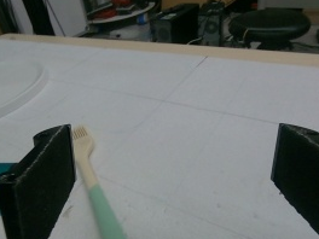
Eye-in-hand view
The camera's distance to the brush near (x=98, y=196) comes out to 196 mm.
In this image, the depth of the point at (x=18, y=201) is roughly 63 mm.
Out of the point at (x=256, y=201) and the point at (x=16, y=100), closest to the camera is the point at (x=256, y=201).
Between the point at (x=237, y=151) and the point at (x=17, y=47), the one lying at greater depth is the point at (x=17, y=47).
